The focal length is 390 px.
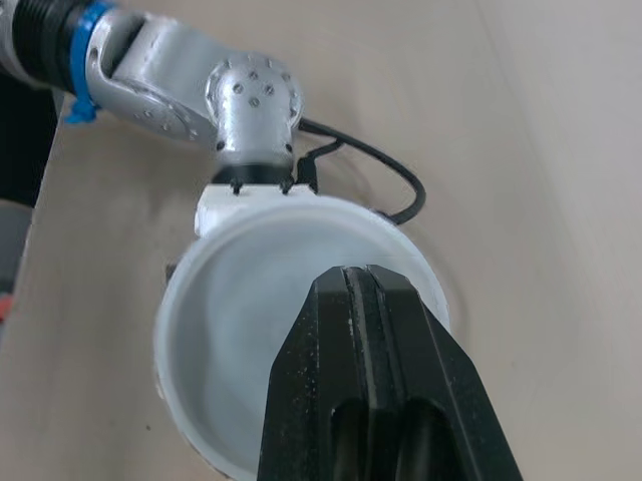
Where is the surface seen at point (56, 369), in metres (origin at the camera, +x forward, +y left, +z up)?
(0.201, 0.137, -0.066)

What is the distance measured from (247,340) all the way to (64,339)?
162mm

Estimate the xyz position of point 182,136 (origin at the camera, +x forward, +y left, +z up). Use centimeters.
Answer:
(23.7, 8.4, 6.3)

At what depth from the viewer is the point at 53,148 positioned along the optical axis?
253 millimetres

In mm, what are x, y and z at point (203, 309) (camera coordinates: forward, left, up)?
(96, 29, -16)

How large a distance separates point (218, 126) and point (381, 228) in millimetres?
142

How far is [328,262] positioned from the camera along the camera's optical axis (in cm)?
10.2

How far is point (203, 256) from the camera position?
93mm

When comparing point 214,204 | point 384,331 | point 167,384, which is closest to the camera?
point 384,331

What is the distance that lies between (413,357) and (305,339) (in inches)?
0.71

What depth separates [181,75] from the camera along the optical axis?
21.6 centimetres

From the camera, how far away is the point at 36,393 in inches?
7.68

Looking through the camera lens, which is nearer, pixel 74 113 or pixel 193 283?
pixel 193 283

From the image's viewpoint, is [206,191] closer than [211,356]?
No

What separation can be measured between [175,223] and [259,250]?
169 millimetres

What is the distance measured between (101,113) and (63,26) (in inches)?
3.03

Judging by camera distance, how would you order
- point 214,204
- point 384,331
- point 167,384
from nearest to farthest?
point 384,331, point 167,384, point 214,204

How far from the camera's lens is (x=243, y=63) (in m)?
0.207

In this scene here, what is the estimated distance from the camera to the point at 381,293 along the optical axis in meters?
0.074

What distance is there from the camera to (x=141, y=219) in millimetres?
246

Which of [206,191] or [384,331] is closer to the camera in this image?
[384,331]

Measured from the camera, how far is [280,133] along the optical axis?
0.682ft

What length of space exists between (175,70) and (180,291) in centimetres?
16.9
